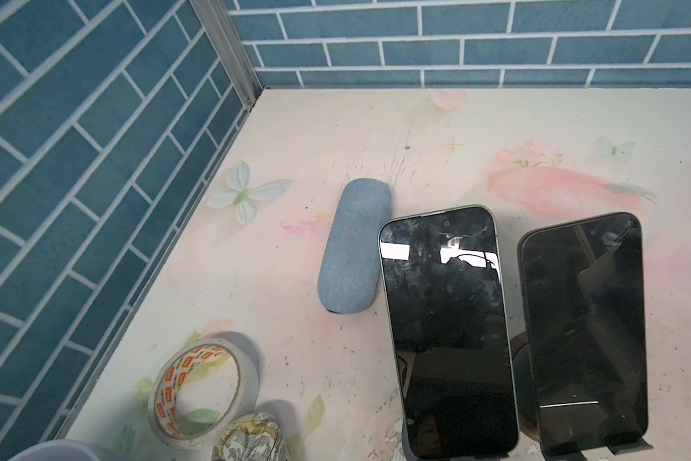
Find the true width of the propped phone. Use cm. Roughly is fine. Answer in a sentence.
Answer:
The width across the propped phone works out to 7 cm.
What is the real-world size of the propped phone at its longest? Use cm. Roughly is fine. Answer in a sentence.
Answer:
The length of the propped phone is about 14 cm.
Say how far the propped phone at x=449, y=329 is from the blue case at x=355, y=247. Use cm. Roughly is fine. Answer in a sentence.
Answer:
The straight-line distance between the propped phone and the blue case is 17 cm.
In this picture, how far from the camera is the propped phone? Use cm. Roughly is fine. Answer in a sentence.
Answer:
The photo places the propped phone at a depth of 21 cm.
